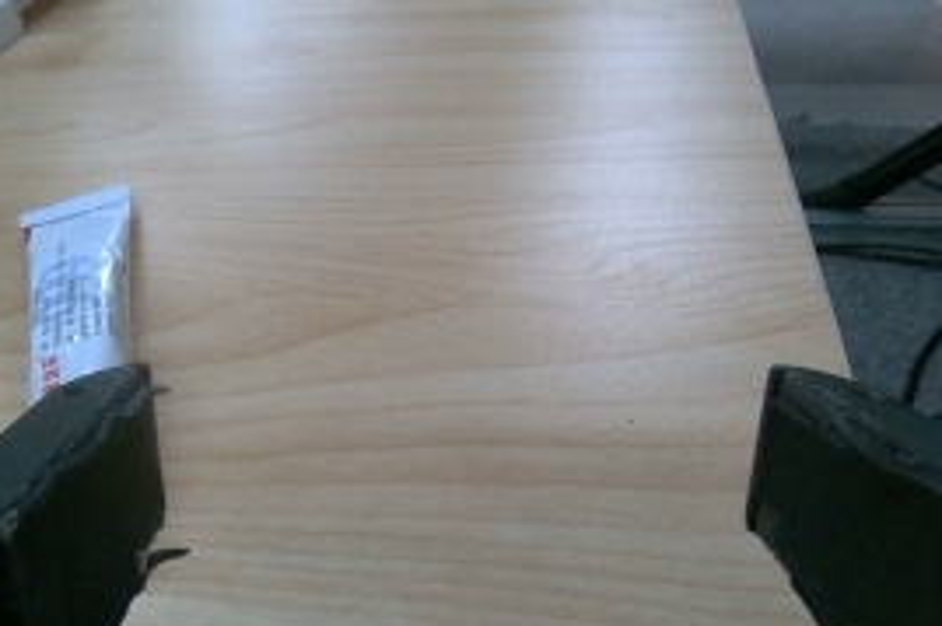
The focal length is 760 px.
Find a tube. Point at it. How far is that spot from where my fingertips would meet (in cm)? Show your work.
Where the fingertips would meet: at (454, 421), depth: about 11.2 cm
Tube: at (71, 295), depth: about 18.4 cm
Ahead = object depth - fingertip depth = 18.4 - 11.2 = 7.2 cm
Right of the fingertips: about -8.7 cm
Down from the fingertips: about -2.5 cm
Straight-line distance = sqrt(ahead^2 + right^2 + down^2) = sqrt(7.2^2 + (-8.7)^2 + (-2.5)^2) = 11.6 cm
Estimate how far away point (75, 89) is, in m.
0.315
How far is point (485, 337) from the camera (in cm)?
18.0
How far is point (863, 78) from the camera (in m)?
1.326
